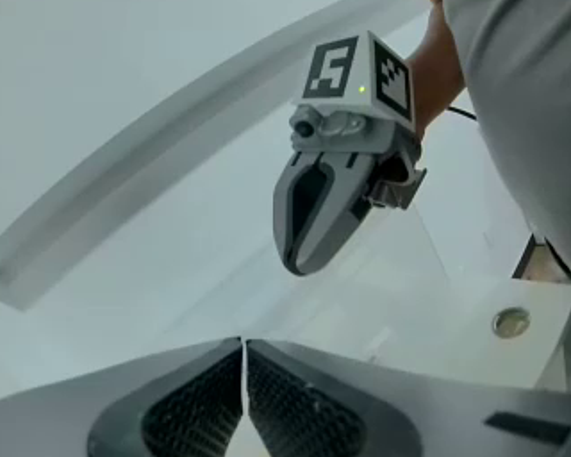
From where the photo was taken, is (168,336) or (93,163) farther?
(168,336)

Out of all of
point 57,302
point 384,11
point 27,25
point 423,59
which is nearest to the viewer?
point 423,59

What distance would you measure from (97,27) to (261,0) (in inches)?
15.95

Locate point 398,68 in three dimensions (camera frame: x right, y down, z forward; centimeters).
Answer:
(9.8, -13.0, 19.8)

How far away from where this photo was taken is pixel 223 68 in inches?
22.33

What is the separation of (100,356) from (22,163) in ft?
1.885

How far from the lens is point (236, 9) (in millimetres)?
521

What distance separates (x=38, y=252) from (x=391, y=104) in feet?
2.906

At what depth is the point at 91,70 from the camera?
42.9 centimetres

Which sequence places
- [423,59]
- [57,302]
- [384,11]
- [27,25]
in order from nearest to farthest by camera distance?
[423,59], [27,25], [57,302], [384,11]

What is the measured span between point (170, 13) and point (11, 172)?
1.722 feet

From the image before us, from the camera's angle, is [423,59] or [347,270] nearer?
[423,59]

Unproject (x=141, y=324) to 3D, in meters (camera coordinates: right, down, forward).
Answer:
(-0.399, 0.281, 0.684)

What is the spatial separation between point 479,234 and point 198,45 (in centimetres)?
120.2

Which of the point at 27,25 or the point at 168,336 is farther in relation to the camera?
the point at 168,336

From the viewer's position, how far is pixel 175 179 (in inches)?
26.97

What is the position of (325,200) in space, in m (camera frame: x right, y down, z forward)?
(0.029, -0.020, 0.194)

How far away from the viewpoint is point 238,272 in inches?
29.78

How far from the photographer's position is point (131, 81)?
467 millimetres

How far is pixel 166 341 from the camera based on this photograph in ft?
2.320

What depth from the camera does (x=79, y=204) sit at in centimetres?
60.9

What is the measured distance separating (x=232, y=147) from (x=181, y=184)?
18.0 cm

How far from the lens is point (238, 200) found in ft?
2.429
